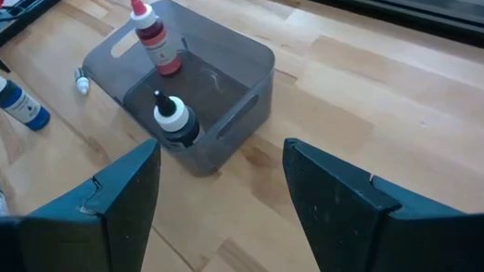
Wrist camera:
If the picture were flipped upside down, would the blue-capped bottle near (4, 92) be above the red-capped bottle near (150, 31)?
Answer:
yes
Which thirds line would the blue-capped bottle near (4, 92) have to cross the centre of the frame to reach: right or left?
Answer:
right
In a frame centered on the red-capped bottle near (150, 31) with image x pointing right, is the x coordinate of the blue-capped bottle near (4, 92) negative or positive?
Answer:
negative
